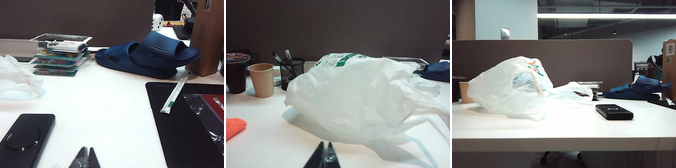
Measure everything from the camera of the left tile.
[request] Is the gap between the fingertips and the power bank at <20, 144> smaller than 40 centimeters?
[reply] Yes
